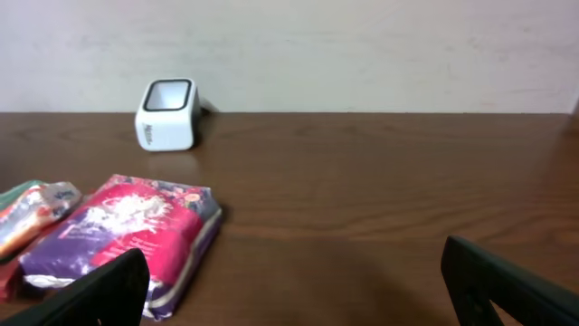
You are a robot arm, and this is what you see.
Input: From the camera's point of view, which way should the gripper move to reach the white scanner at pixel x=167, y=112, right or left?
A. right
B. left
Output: B
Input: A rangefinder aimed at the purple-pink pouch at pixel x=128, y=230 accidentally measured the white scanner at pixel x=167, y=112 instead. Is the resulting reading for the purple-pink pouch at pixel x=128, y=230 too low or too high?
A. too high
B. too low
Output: A
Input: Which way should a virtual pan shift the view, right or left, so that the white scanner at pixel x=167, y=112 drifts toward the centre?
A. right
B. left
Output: B
